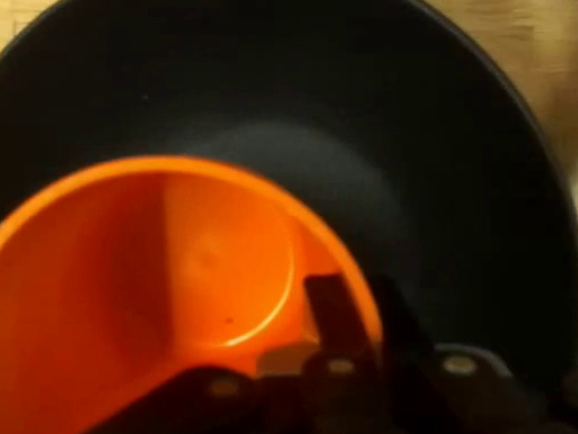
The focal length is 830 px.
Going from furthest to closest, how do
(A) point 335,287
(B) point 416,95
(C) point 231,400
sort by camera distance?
(B) point 416,95
(A) point 335,287
(C) point 231,400

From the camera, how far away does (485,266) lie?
212 millimetres

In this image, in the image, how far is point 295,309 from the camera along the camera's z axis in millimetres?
207

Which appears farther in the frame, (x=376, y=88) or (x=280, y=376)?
(x=376, y=88)

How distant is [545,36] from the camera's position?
0.248 metres

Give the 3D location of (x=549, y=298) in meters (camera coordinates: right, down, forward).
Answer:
(0.058, 0.019, 0.193)

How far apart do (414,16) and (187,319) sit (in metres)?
0.091

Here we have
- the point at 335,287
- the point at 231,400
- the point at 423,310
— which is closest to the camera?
the point at 231,400

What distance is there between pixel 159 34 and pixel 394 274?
9.1 centimetres

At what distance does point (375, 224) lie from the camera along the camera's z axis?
0.767 ft

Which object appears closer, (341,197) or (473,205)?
(473,205)

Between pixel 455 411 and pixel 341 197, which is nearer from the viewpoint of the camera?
pixel 455 411

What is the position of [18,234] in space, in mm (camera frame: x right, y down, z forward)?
(-52, 3, 155)

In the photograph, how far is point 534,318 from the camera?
0.646ft

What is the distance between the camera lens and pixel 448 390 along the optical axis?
12.4 centimetres

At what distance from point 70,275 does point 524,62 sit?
0.479 feet

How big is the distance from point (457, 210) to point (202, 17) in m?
0.082

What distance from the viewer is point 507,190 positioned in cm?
20.1

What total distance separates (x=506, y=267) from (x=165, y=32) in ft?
0.345

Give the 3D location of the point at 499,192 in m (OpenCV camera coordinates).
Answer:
(0.049, -0.006, 0.203)

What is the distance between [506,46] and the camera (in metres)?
0.250

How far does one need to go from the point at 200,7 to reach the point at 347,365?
0.117 m

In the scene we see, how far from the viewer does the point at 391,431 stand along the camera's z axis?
104 mm
